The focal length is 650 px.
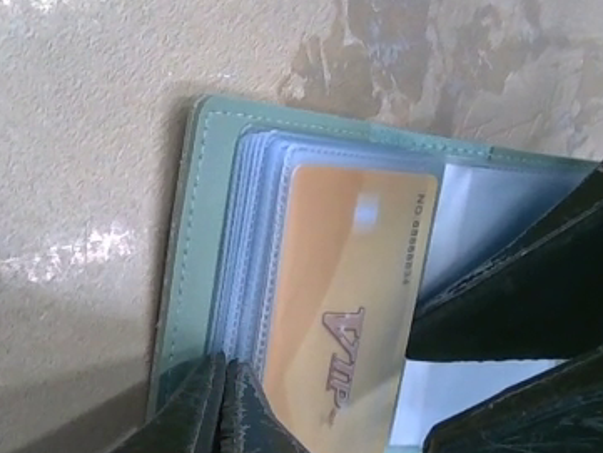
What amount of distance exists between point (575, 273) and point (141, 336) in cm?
11.7

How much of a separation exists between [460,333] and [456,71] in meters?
0.08

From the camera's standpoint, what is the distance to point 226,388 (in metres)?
0.12

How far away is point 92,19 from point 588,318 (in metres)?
0.15

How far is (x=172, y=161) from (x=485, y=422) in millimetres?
91

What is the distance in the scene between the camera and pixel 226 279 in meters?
0.14

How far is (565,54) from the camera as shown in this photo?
0.839ft

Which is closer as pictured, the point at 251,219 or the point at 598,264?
the point at 251,219

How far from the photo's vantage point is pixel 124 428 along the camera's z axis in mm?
140

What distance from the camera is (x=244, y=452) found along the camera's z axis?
8.9 centimetres

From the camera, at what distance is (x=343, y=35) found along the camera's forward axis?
0.17 metres

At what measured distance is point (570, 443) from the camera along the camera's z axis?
0.15m

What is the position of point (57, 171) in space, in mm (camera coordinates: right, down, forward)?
(-46, -10, 120)

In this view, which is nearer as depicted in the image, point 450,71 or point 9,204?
point 9,204

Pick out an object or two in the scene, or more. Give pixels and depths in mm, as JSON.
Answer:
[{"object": "flat orange-gold plastic card", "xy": [351, 295], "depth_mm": 162}]

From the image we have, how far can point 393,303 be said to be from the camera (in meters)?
0.17

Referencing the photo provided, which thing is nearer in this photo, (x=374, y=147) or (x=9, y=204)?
(x=9, y=204)

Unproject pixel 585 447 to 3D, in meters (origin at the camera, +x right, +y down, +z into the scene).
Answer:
(0.065, 0.050, 0.149)
